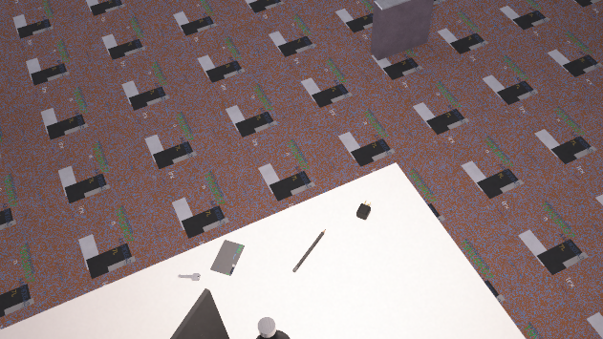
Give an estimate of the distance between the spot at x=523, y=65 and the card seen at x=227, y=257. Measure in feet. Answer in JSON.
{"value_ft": 6.3}
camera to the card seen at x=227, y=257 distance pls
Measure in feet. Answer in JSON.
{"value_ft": 4.5}
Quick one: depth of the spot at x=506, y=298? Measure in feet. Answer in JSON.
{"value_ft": 6.5}
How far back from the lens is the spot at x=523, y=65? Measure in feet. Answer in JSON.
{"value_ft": 8.8}
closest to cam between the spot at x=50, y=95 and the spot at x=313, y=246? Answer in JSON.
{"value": "spot at x=313, y=246"}
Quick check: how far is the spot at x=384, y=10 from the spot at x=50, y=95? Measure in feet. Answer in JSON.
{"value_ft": 5.2}
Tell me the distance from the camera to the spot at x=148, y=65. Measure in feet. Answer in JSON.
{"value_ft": 9.2}
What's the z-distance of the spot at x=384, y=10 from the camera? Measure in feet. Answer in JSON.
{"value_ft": 8.3}
